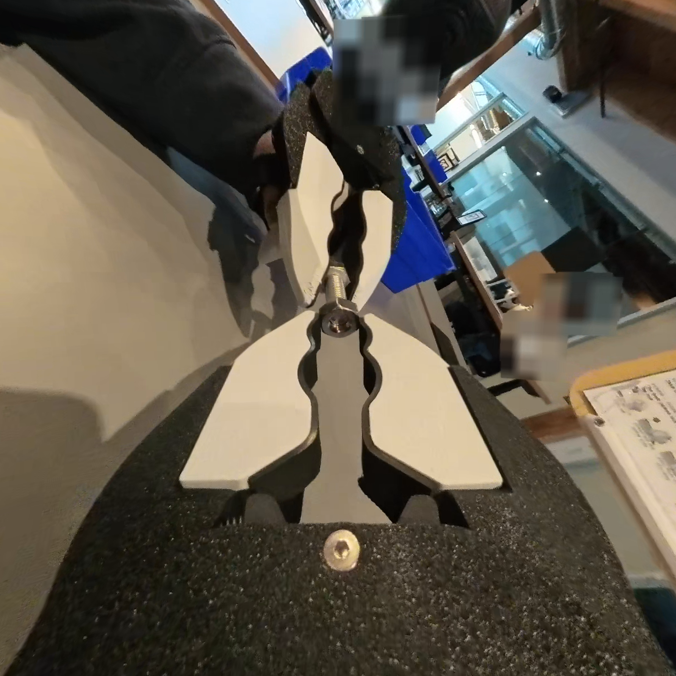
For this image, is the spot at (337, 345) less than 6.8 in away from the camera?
No.
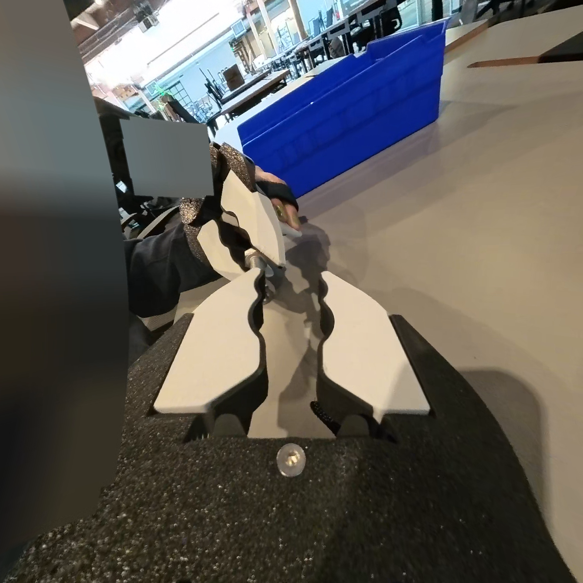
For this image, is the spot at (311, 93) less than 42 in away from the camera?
Yes.
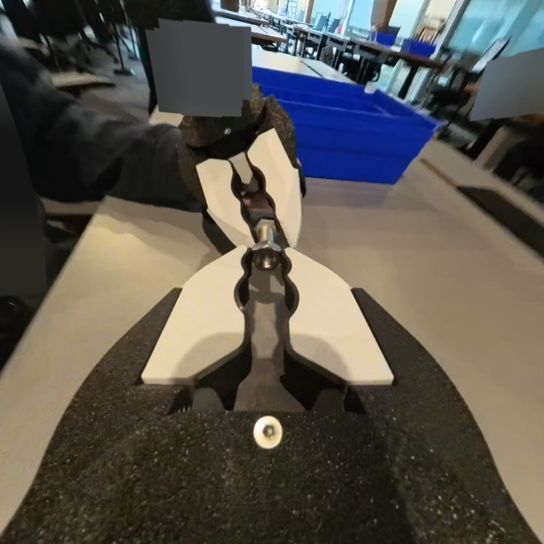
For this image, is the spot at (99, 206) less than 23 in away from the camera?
Yes.
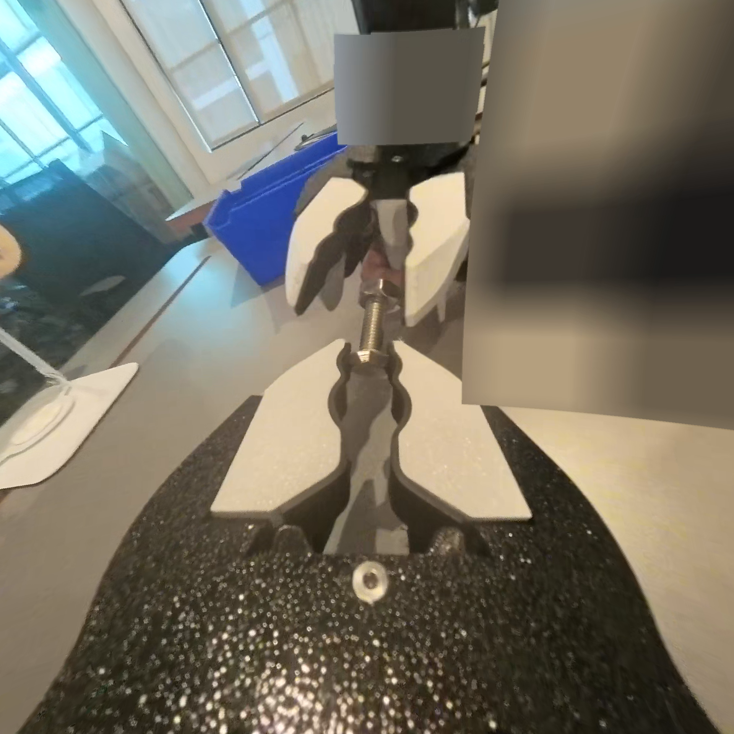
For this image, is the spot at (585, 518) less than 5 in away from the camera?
Yes.
